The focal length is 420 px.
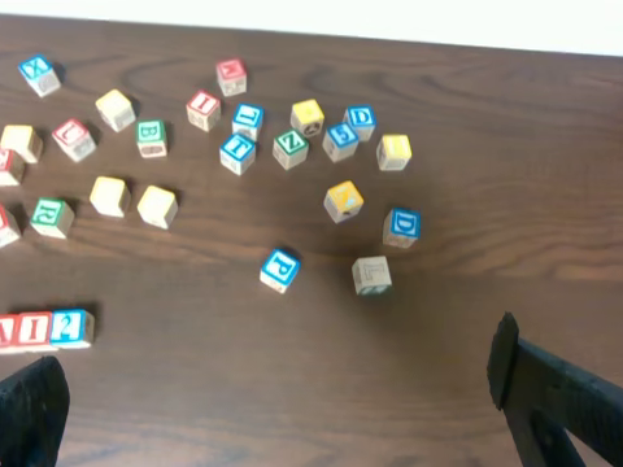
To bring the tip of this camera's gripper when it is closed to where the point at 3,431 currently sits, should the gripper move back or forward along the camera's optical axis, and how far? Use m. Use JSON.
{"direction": "back", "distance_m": 0.032}

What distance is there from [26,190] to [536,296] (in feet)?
1.905

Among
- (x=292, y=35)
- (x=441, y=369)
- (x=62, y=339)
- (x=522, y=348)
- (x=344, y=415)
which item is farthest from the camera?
(x=292, y=35)

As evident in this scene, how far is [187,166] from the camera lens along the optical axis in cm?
48.5

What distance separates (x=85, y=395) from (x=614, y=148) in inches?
27.52

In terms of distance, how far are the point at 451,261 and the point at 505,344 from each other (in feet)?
1.350

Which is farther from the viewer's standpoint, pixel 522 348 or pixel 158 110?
pixel 158 110

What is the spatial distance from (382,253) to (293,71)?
0.902ft

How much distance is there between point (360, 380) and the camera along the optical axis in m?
0.421

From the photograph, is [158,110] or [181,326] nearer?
[181,326]

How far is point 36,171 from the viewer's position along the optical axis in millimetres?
454

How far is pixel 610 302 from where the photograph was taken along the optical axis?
49.7 centimetres

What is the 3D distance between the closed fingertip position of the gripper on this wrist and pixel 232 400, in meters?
0.331

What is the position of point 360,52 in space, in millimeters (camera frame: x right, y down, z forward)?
(67, -255, 599)

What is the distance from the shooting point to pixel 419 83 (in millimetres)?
591

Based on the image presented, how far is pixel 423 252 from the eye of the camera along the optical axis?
0.488 metres

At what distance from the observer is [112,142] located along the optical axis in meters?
0.483

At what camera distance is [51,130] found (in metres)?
0.477

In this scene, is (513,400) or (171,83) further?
(171,83)

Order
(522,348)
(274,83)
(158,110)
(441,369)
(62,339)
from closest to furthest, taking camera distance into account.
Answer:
(522,348) < (62,339) < (441,369) < (158,110) < (274,83)

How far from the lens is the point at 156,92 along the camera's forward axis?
0.521 metres

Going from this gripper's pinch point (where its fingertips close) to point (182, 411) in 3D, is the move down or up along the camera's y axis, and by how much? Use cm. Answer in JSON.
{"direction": "down", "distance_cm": 13.2}

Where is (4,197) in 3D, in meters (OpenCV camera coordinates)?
(-0.342, -0.040, 0.436)

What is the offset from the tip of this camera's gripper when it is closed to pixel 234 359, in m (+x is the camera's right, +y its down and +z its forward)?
(-0.067, 0.090, 0.315)

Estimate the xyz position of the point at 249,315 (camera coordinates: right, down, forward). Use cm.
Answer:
(-6.4, 8.4, 42.9)

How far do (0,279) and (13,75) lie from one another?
0.906ft

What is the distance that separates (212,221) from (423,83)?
350 mm
